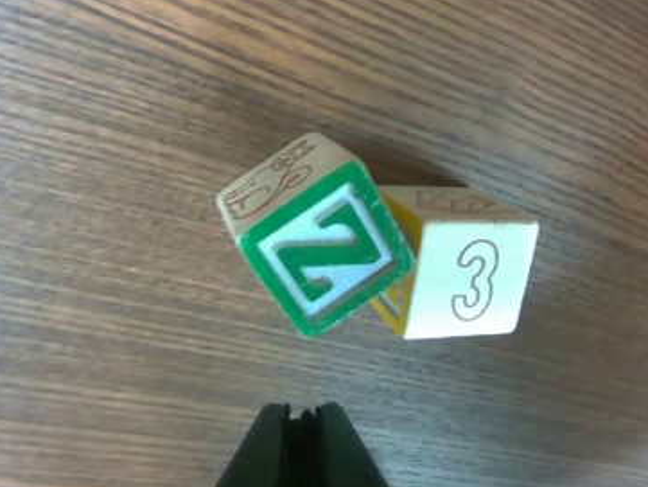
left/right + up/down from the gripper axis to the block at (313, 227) 0.2 cm to the right, 2.0 cm up
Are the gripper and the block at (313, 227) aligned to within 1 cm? no
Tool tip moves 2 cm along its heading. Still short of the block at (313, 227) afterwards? yes
